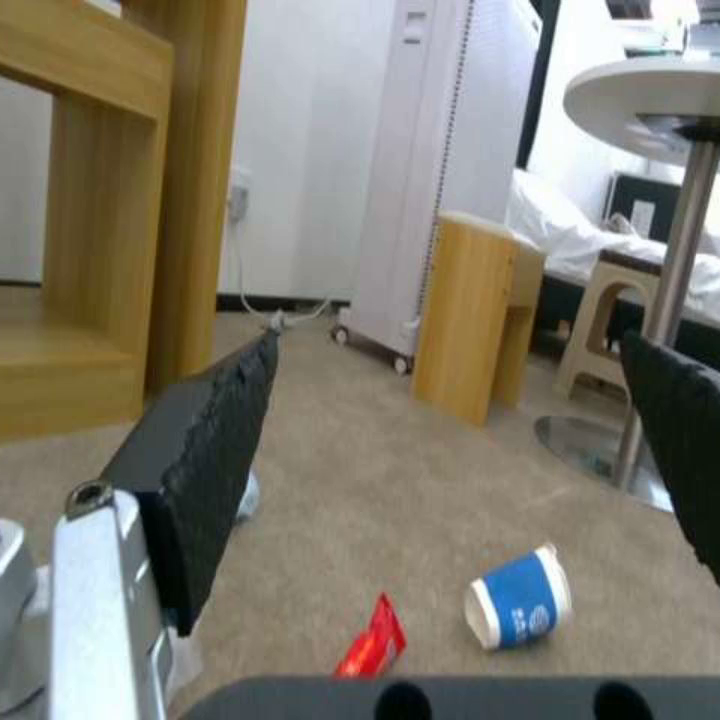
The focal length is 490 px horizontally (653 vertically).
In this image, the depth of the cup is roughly 603mm.
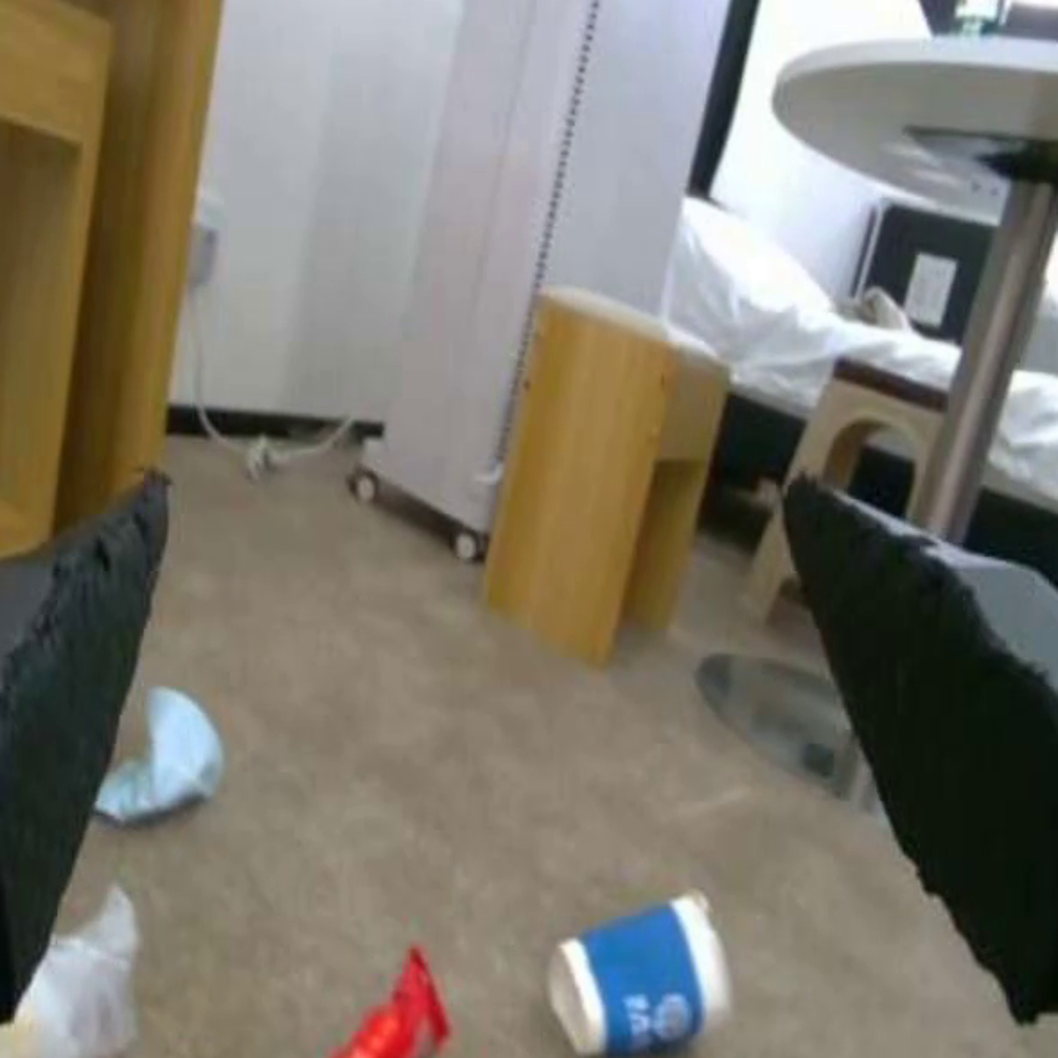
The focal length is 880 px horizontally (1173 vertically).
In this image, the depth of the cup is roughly 651mm.
